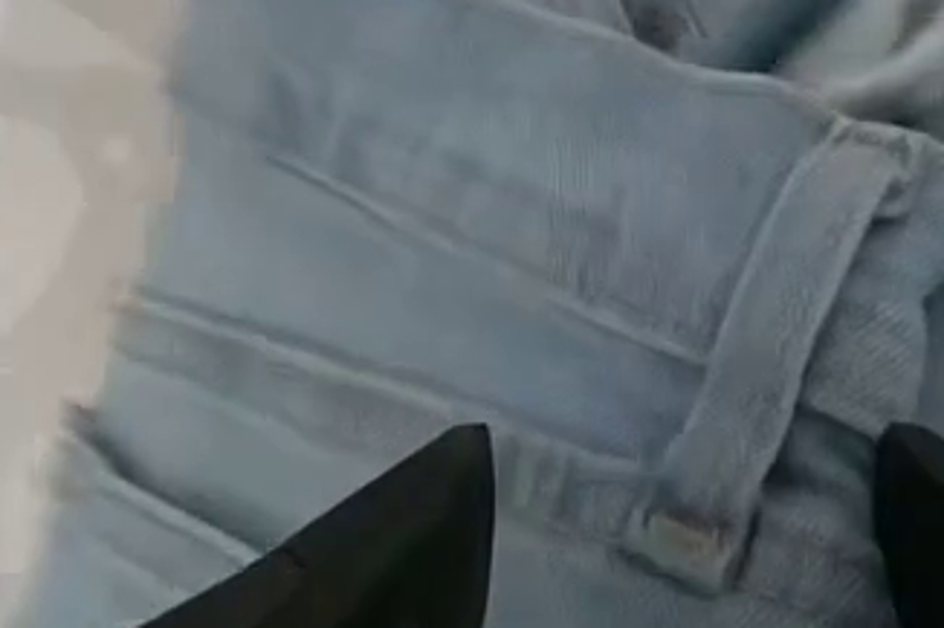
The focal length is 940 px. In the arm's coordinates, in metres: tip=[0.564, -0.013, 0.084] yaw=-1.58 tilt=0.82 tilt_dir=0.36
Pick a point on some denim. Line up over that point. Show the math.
Denim: at (522, 230)
Going straight down, the gripper lands at: (708, 480)
Gap right in the picture ≈ -0.024 m
Gap up in the picture ≈ 0.037 m
Picture right, in the arm's axes = (cos(yaw), sin(yaw)) = (cos(-1.58), sin(-1.58)) = (-0.009, -1.000)
Picture up, in the arm's axes = (-sin(yaw), cos(yaw)) = (1.000, -0.009)
Move = gap right × picture right + gap up × picture up = -0.024 × (-0.009, -1.000) + 0.037 × (1.000, -0.009) = (0.037, 0.024) m
New position = tip + move = (0.564, -0.013) + (0.037, 0.024) = (0.601, 0.011) m
Distance to move = √(0.037² + 0.024²) = 0.044 m
Lined up before moving (within 0.02 m)? 0.044 ≥ 0.02, so no
